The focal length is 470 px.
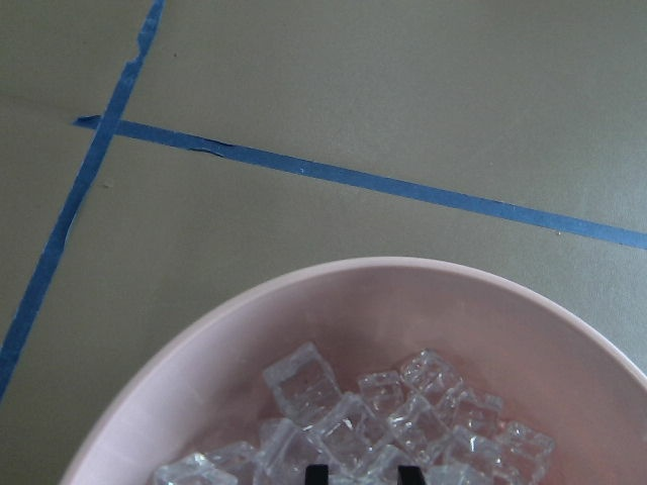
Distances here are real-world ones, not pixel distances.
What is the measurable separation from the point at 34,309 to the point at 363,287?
170 mm

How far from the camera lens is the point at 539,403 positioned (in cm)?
18.6

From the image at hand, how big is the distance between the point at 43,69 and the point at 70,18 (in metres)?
0.041

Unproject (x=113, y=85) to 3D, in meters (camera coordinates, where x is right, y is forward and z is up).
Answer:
(-0.125, 0.278, 0.093)

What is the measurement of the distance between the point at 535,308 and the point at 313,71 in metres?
0.207

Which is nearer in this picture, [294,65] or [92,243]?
[92,243]

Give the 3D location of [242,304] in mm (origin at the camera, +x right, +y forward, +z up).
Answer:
(-25, 144, -20)

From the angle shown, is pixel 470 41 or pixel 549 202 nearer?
pixel 549 202

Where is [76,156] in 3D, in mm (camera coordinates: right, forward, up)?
(-138, 259, 47)

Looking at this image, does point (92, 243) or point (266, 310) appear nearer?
point (266, 310)

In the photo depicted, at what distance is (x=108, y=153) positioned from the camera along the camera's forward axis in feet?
0.859

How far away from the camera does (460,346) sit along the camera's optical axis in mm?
192

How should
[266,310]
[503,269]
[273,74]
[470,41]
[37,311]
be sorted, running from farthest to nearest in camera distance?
[470,41]
[273,74]
[503,269]
[37,311]
[266,310]

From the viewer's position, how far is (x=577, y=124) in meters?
0.307

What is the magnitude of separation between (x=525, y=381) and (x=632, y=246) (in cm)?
15.2

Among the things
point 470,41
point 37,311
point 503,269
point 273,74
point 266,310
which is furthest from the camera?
point 470,41

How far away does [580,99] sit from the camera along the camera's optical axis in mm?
315

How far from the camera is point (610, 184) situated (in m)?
0.294

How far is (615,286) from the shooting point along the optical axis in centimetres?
26.9

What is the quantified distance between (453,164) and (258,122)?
0.121m

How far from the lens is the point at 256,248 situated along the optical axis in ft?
0.828

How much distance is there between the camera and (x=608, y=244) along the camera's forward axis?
0.279 meters

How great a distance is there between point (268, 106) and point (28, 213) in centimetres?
14.4
